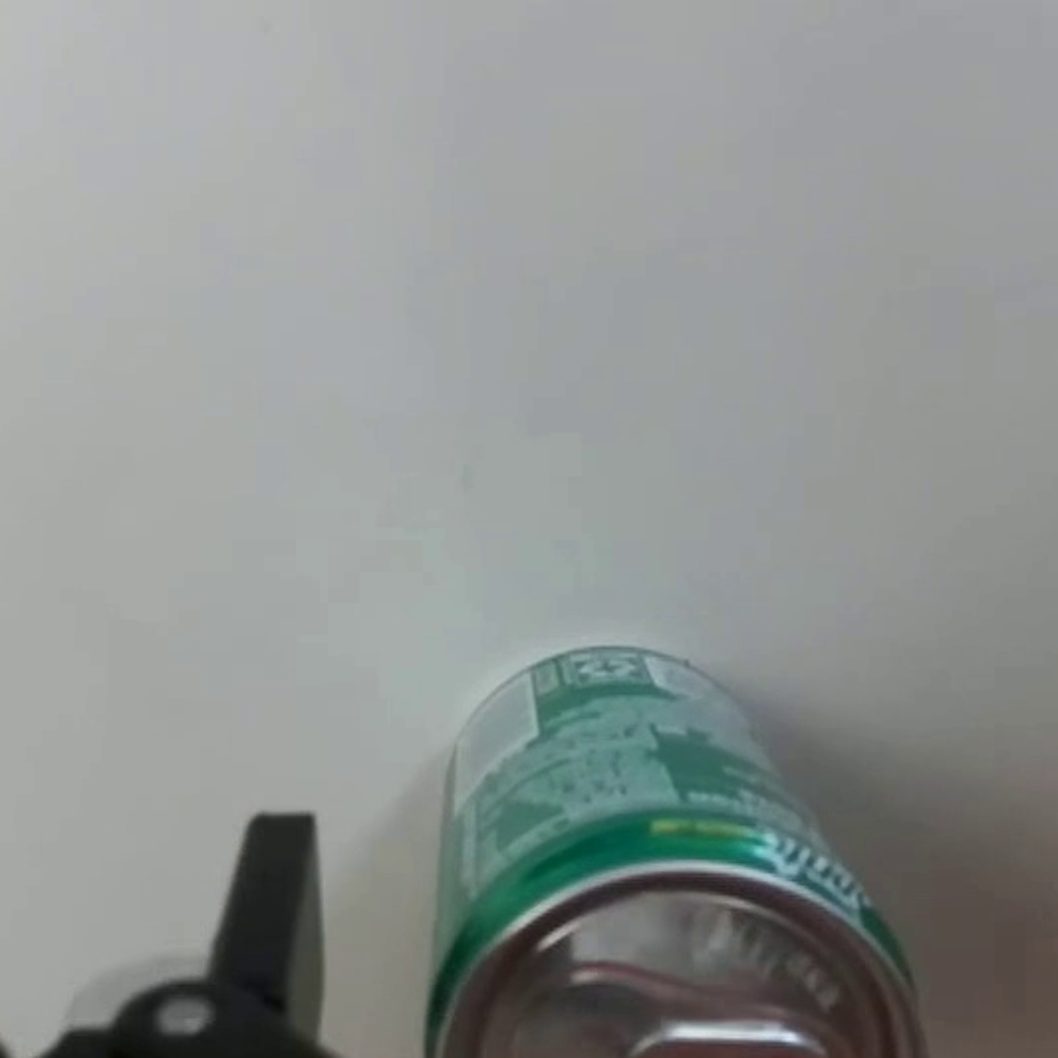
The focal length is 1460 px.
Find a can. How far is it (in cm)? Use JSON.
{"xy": [673, 989], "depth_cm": 15.6}
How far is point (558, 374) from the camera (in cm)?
23.7
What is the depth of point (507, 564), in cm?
24.6
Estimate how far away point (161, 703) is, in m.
0.254
